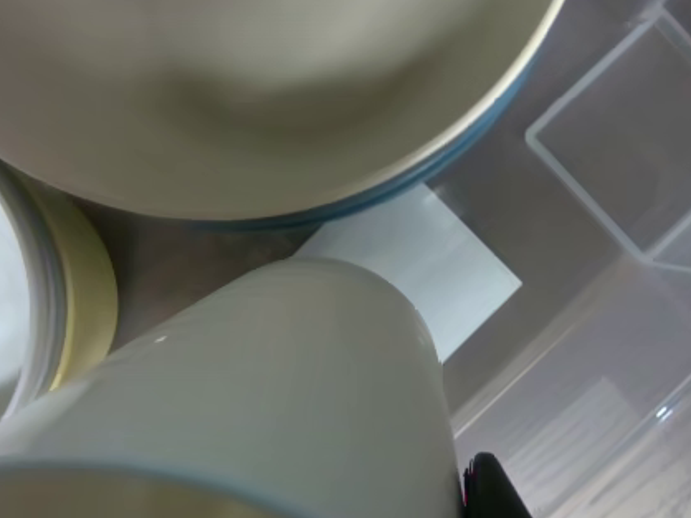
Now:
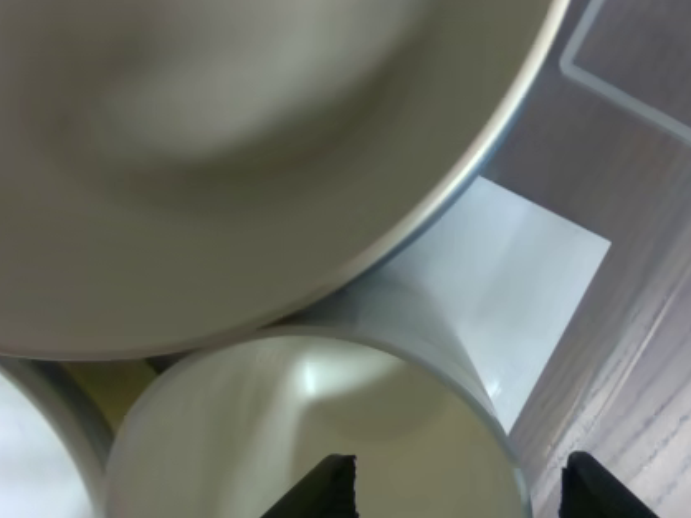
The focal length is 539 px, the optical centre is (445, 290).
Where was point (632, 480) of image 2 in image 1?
out of view
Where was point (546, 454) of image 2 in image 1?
hidden
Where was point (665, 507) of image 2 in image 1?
out of view
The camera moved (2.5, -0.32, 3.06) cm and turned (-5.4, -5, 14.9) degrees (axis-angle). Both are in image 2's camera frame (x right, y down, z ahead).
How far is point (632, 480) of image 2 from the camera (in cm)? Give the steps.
Same point in image 1: out of view, so can't triangulate
Depth by eye ≈ 19.0 cm
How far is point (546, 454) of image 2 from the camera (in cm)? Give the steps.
Same point in image 1: hidden, so can't triangulate
Depth by eye ≈ 19.0 cm
